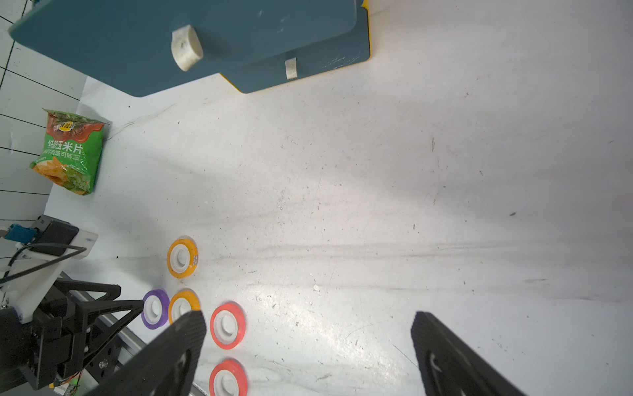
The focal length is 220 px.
In the frame, is the purple roll located at <155, 314> right or left of the jaws?
Answer: left
Tell me: left or right, which way does the orange-yellow tape roll located at <183, 250> have to move in this photo to be in line with the gripper?
Answer: right
Hey, if I nudge the gripper 21 cm forward, are the fingertips going to end up short of the red tape roll located at <229, 365>?
Answer: no
Lateral alignment with the red tape roll located at <229, 365>: which direction should the gripper move?
Answer: left
If the orange-yellow tape roll located at <183, 250> were slid to the purple roll located at <155, 314>, which way would it move in the image, down or up?
Answer: down
Considering only the vertical axis of the image, is the red tape roll located at <229, 365> down or up from the orange-yellow tape roll located at <183, 250>?
Answer: down
